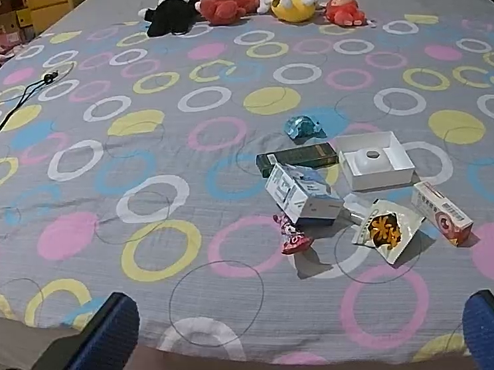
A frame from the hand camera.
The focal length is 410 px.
Could you tell me whether the torn snack packet at (x=390, y=224) would fit into a gap 2.7 cm wide? Yes or no?
no

Given the torn snack packet at (x=390, y=224) and the white box at (x=375, y=161), return the one closer to the camera.
torn snack packet

